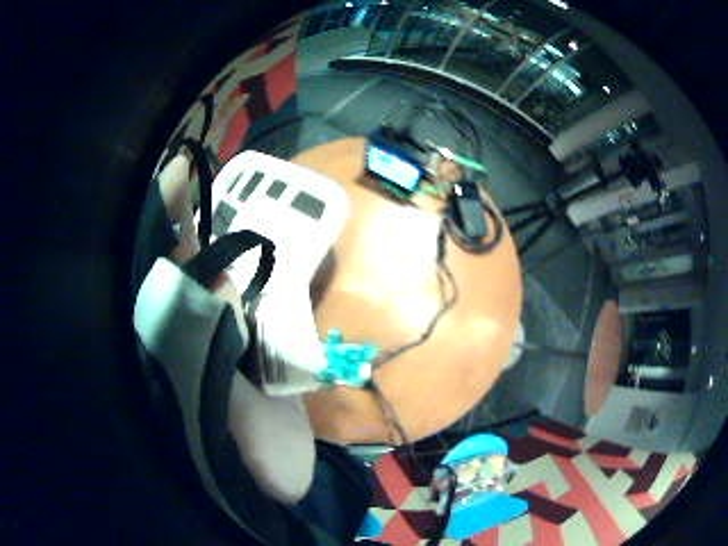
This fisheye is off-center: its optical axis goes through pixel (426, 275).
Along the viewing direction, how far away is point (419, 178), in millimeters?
349 millimeters

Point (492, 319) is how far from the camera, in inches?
16.9 inches

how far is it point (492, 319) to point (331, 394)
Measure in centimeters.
39.6 centimeters

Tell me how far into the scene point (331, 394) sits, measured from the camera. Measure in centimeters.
28.1 centimeters

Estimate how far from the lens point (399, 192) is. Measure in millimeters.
382 millimeters

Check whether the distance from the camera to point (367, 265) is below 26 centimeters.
no

